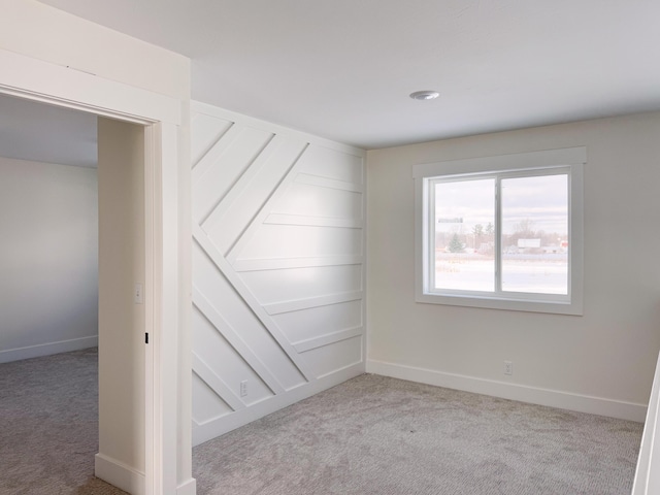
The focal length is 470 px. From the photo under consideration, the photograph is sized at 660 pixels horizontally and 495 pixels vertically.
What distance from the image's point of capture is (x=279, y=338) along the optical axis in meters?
4.07

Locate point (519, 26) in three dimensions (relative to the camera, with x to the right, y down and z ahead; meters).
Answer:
(0.87, -1.02, 2.17)

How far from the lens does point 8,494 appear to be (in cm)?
272

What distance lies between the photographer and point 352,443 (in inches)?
131

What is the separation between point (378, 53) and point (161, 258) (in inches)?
61.4

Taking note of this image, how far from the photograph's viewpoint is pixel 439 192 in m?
4.85

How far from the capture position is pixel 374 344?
16.9ft

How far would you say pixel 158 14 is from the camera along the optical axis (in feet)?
6.80

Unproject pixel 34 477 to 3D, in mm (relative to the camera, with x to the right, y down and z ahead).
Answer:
(-1810, 1412, 2895)

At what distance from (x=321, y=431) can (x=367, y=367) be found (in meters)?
1.69

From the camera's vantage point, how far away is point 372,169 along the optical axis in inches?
202

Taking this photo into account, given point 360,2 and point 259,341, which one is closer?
point 360,2

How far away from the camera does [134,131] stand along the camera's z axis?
104 inches

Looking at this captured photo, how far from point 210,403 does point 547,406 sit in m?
2.82

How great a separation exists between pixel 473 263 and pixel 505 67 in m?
2.30

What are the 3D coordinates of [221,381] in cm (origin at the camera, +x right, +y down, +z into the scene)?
(-81, 100, 353)

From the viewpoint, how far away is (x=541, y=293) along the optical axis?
4.21 meters

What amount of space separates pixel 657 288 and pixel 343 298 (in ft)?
8.77

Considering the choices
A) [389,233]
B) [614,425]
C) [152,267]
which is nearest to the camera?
[152,267]

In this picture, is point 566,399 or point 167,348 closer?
point 167,348

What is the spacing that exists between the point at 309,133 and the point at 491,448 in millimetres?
2961

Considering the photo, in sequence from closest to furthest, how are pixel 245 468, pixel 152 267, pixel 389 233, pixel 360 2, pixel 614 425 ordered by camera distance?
pixel 360 2 < pixel 152 267 < pixel 245 468 < pixel 614 425 < pixel 389 233

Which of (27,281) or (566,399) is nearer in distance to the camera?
(566,399)
